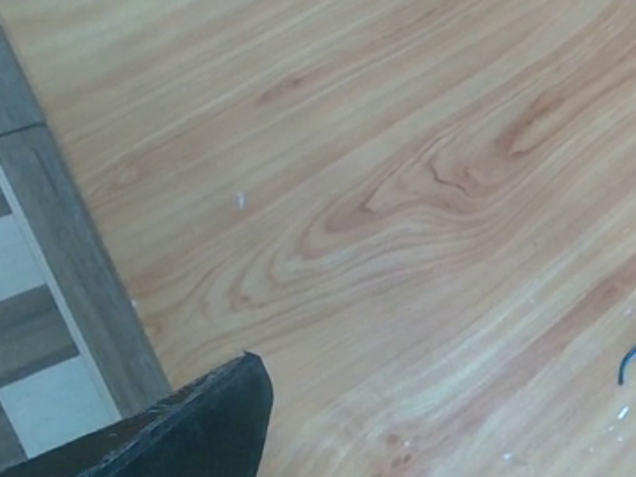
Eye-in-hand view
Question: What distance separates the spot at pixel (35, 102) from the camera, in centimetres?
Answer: 33.8 centimetres.

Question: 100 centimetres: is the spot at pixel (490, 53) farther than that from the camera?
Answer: No.

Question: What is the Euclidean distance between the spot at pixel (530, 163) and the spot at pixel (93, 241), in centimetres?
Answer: 21.3 centimetres.

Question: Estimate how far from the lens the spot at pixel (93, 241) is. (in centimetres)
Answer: 33.1 centimetres.

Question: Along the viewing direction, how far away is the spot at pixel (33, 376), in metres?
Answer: 0.317 metres.

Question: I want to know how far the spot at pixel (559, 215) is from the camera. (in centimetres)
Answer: 39.9 centimetres.

